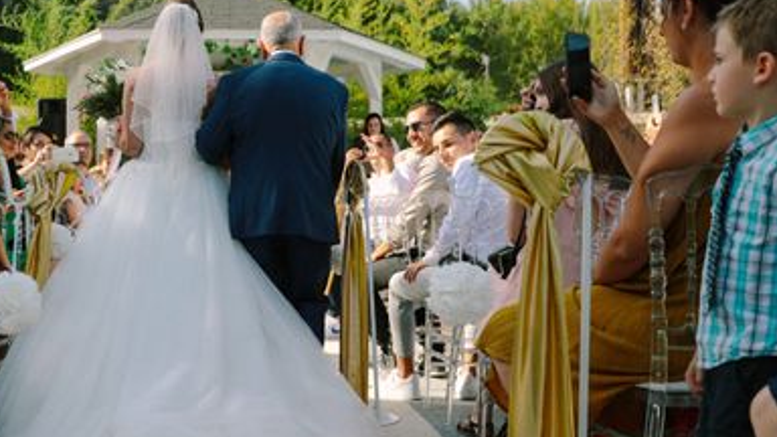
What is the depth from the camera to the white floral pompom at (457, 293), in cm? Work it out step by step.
Opposite edges: (425, 293), (497, 293)
Physical span parallel to the image plane ≈ 27.7 cm
Span in the image = 497 − 425 = 72 px
Focal length ≈ 1150 px
Distance = focal length × physical span / span in the image = 1150 × 27.7 / 72 = 442.4 cm
